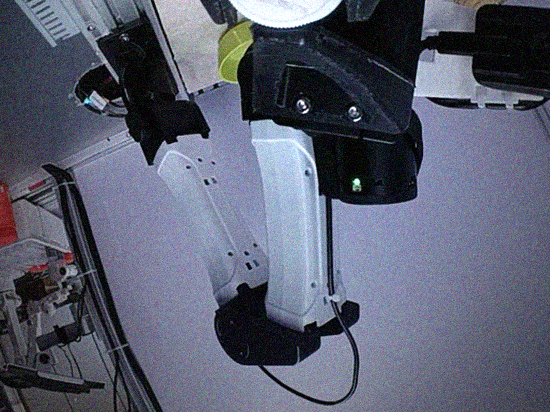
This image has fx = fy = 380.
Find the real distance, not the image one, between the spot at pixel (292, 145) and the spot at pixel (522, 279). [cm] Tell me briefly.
67.2 cm or so.
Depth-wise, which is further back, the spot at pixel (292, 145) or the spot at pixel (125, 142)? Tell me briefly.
That would be the spot at pixel (125, 142).
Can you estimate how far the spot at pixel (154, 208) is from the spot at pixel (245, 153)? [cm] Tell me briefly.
The distance is about 19.8 cm.
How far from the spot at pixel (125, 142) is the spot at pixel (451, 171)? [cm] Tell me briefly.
Looks like 64.0 cm.
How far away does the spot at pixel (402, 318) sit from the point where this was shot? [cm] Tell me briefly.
Its depth is about 65.2 cm.
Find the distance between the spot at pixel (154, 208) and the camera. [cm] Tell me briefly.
67.8 cm from the camera.
